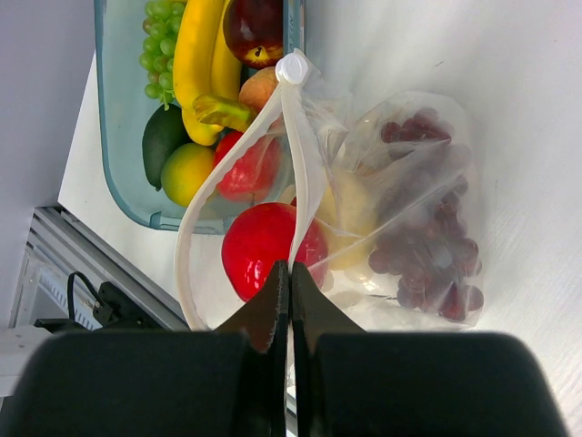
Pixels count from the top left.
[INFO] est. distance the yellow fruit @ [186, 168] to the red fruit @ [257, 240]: 188 millimetres
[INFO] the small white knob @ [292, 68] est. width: 17 millimetres
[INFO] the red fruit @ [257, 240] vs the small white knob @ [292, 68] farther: the red fruit
